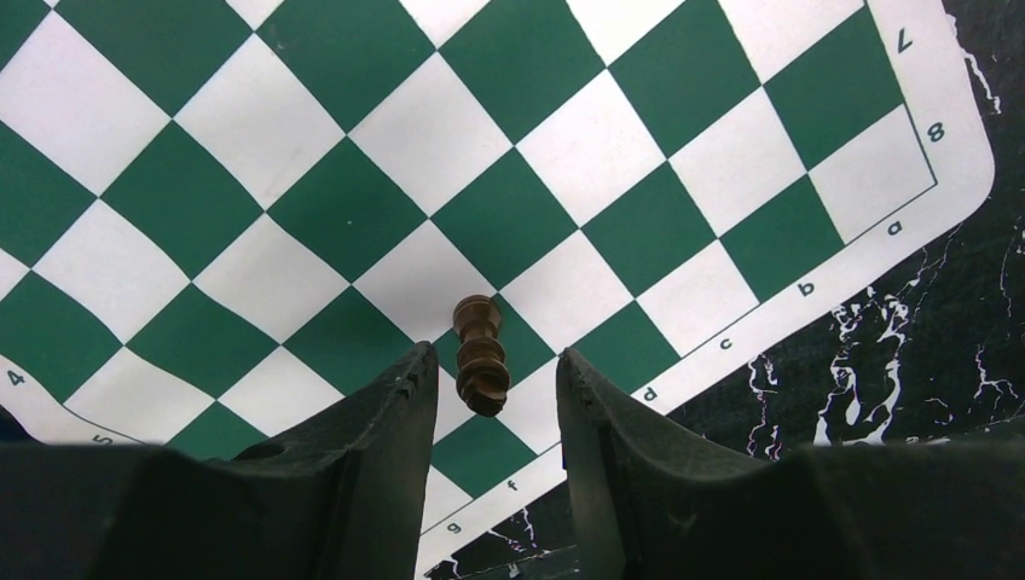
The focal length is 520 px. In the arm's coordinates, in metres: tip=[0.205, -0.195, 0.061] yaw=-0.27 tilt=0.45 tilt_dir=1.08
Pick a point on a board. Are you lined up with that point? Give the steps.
Board: pixel (352, 218)
Going straight down, the gripper lands at: (490, 333)
Gap right in the picture ≈ -0.043 m
Gap up in the picture ≈ 0.029 m
Picture right, in the arm's axes = (cos(yaw), sin(yaw)) = (cos(-0.27), sin(-0.27)) = (0.964, -0.267)
Picture up, in the arm's axes = (-sin(yaw), cos(yaw)) = (0.267, 0.964)
Move = gap right × picture right + gap up × picture up = -0.043 × (0.964, -0.267) + 0.029 × (0.267, 0.964) = (-0.034, 0.039) m
New position = tip + move = (0.205, -0.195) + (-0.034, 0.039) = (0.171, -0.156) m
Distance to move = √((-0.034)² + 0.039²) = 0.052 m
Lined up (within 0.02 m)? 0.052 ≥ 0.02, so no
